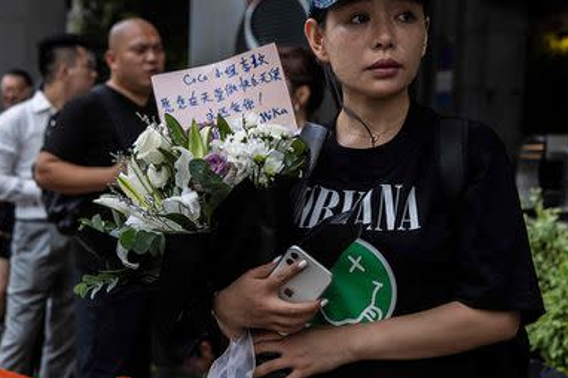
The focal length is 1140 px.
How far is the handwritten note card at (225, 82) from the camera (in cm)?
285.7
